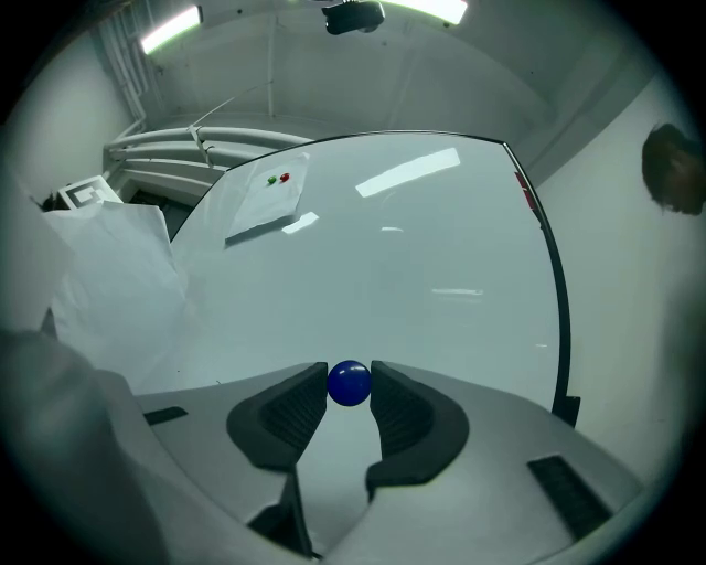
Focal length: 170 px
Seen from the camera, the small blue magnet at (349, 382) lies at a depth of 0.10 metres.
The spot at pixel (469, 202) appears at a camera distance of 0.23 metres.
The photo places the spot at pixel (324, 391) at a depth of 0.10 metres.
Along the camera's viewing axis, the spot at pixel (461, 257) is 0.19 metres out.
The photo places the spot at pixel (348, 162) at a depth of 0.36 metres.
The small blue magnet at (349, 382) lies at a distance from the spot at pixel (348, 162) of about 0.43 metres.
